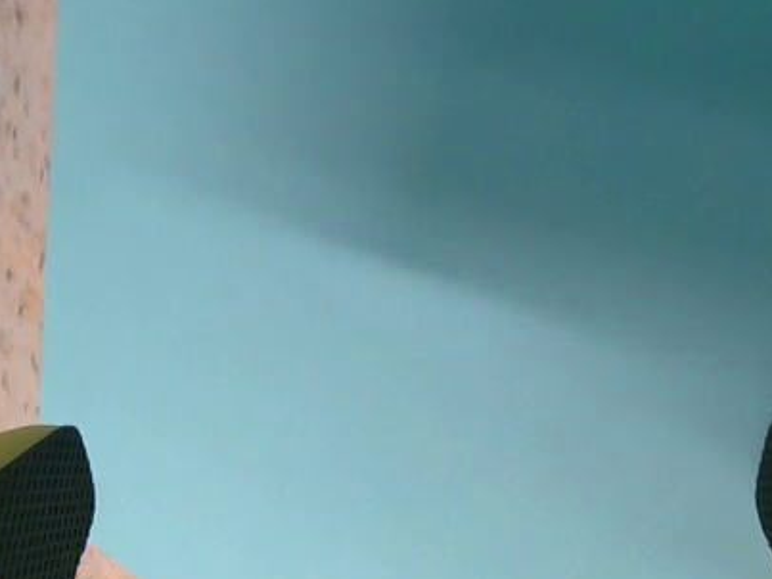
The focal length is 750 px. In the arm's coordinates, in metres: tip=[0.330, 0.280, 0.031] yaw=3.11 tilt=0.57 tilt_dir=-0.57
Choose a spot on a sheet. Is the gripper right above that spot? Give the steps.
Sheet: pixel (470, 198)
Spot straight below the gripper: (496, 392)
Gap right in the image ~ -0.004 m
Gap up in the image ~ 0.029 m
Image right, in the arm's axes = (cos(yaw), sin(yaw)) = (cos(3.11), sin(3.11)) = (-1.000, 0.032)
Image up, in the arm's axes = (-sin(yaw), cos(yaw)) = (-0.032, -1.000)
Move = gap right * image right + gap up * image up = -0.004 * (-1.000, 0.032) + 0.029 * (-0.032, -1.000) = (0.003, -0.029) m
Goal = tip + move = (0.330, 0.280) + (0.003, -0.029) = (0.333, 0.251) m
Length of the move = sqrt(0.003**2 + (-0.029)**2) = 0.029 m
Lined up (within 0.02 m)? 0.029 >= 0.02, so no
